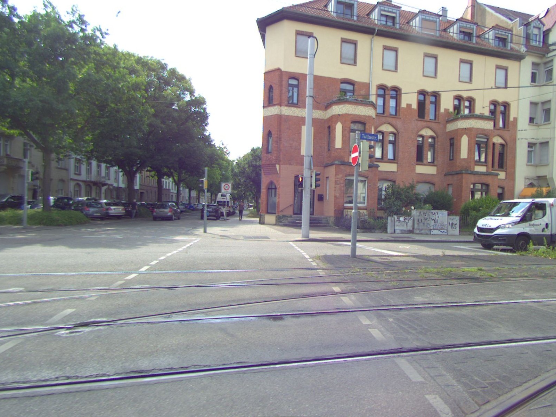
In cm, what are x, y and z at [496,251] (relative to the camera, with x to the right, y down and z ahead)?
(770, 146, 1181)

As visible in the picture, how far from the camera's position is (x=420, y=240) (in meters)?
16.9

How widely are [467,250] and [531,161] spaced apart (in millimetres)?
24750

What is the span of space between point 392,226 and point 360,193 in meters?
5.33

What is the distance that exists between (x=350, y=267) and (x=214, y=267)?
10.3ft

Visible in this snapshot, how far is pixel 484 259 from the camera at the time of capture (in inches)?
390

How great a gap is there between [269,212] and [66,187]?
37.3 meters

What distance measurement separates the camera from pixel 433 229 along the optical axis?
20392 mm

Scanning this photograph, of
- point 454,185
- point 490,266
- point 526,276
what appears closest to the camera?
point 526,276

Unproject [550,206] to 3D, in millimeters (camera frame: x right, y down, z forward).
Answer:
(11324, -79, 13814)

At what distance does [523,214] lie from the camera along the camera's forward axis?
13.6 m

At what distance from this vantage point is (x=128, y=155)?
3491 centimetres

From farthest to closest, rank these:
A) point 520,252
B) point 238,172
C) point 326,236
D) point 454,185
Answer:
point 238,172 → point 454,185 → point 326,236 → point 520,252

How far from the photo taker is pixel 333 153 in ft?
78.3

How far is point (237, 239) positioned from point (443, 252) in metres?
7.83

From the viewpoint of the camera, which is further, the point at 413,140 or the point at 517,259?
the point at 413,140

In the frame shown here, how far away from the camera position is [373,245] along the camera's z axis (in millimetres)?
13547

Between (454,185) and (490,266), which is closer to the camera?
(490,266)

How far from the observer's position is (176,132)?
1353 inches

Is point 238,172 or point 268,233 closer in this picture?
point 268,233

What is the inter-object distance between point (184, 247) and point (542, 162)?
3202cm

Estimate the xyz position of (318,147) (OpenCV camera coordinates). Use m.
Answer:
(3.03, -4.36, 25.25)

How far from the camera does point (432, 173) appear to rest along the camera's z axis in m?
27.6
